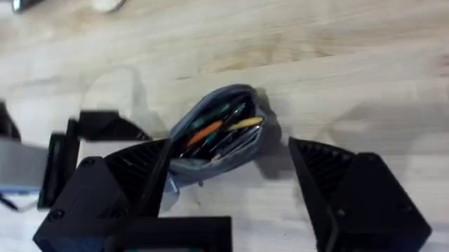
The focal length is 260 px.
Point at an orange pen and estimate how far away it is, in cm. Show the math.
Location: (203, 133)
Edges: (187, 143), (221, 121)
Span in the image = √((221 - 187)² + (143 - 121)²) = 40 px
Physical span ≈ 5.9 cm
Distance from the camera = focal length · physical span / span in the image = 260 · 5.9 / 40 = 38.4 cm
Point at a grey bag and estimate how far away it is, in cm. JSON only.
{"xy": [191, 170], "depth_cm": 34.0}
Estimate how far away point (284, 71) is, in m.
0.376
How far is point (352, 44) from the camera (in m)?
0.343
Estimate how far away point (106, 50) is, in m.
0.511
